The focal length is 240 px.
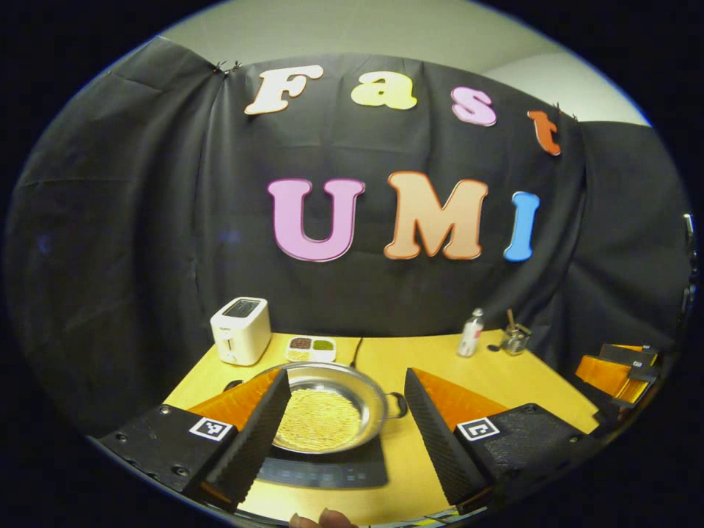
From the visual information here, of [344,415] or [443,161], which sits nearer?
[344,415]

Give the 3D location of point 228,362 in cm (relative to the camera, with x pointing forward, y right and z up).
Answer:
(55.2, -35.5, -32.2)

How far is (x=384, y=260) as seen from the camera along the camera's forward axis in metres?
0.735

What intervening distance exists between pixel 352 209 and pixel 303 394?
1.912 ft

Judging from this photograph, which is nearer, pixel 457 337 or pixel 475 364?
pixel 475 364

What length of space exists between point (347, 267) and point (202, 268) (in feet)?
1.740

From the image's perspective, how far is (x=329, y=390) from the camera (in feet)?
1.424

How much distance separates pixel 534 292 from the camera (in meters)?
0.759

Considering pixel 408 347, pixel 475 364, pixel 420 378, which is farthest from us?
pixel 408 347

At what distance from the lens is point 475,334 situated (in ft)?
2.037

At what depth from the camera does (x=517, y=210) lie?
656 mm

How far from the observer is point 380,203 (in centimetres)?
68.1

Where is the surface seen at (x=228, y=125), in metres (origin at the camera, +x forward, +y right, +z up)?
(0.642, -0.460, 0.598)

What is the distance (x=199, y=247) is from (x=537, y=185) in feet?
4.144

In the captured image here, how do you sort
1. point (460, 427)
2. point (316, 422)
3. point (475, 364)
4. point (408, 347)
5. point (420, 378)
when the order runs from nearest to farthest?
point (460, 427) < point (420, 378) < point (316, 422) < point (475, 364) < point (408, 347)

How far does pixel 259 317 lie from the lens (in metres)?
0.618

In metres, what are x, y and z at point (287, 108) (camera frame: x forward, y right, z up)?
(0.634, -0.226, 0.630)

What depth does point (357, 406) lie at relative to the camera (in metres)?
0.392

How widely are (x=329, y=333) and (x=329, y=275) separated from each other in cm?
25.1

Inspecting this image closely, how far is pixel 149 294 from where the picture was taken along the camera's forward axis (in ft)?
2.005

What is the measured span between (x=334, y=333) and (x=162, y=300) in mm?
676

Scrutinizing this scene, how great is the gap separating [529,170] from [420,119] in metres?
0.447

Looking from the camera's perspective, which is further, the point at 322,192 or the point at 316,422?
the point at 322,192
